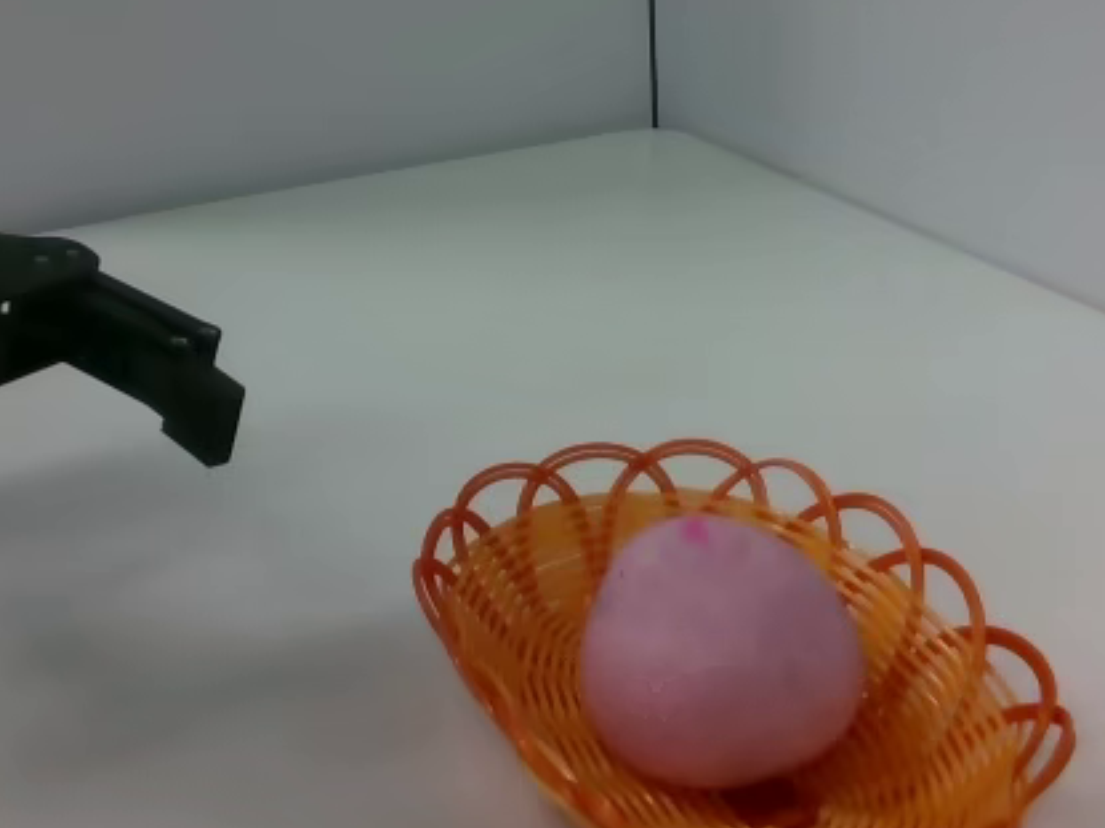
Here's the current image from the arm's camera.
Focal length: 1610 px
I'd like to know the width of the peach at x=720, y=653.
6.6 centimetres

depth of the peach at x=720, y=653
36.6 centimetres

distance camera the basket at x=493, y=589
43.7 centimetres

